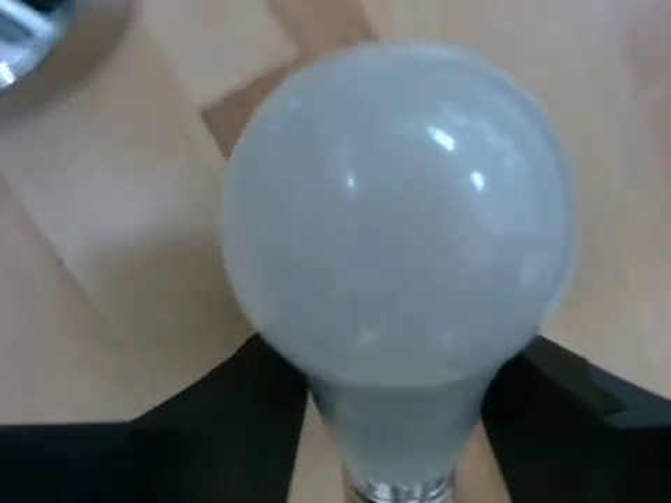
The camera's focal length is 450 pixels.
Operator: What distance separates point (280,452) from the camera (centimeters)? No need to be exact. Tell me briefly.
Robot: I'd say 8 cm.
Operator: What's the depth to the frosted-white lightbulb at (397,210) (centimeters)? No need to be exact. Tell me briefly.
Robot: That's 7 cm.
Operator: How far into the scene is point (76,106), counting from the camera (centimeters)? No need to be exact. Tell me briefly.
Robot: 11 cm or so.
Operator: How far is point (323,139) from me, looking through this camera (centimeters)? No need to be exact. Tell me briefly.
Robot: The depth is 7 cm.
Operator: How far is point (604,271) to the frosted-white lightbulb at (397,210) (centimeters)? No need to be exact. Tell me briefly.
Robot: I'd say 9 cm.
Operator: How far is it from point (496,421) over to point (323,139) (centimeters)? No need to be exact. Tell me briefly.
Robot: That's roughly 6 cm.
